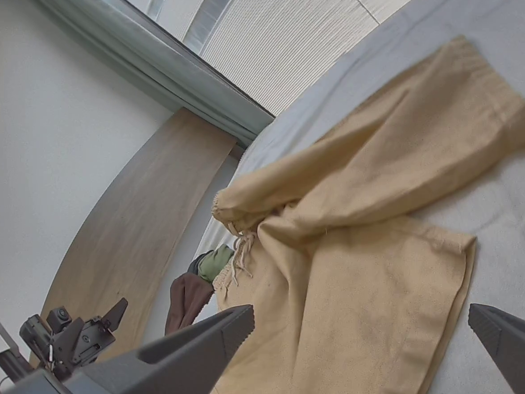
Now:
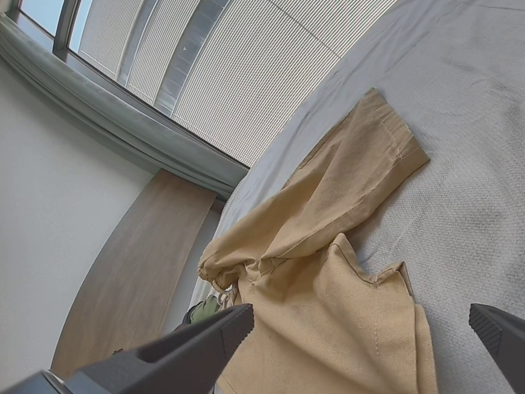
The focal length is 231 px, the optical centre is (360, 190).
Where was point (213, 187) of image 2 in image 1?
[234, 132]
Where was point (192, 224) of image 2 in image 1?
[209, 167]
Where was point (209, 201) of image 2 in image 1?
[228, 145]
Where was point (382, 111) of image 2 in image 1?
[475, 62]
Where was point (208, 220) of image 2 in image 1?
[225, 165]
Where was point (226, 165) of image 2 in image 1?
[251, 110]
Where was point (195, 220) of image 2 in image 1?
[212, 164]
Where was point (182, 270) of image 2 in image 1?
[193, 213]
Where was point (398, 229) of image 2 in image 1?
out of view
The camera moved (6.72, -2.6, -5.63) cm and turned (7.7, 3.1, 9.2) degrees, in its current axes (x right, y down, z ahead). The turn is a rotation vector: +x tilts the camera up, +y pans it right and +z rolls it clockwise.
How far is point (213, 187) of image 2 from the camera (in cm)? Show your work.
Match in image 1: (234, 132)
Lens distortion: too large to triangulate
Depth: about 126.2 cm
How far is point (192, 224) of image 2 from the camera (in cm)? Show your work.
Match in image 1: (209, 167)
Lens distortion: too large to triangulate
Depth: about 108.0 cm
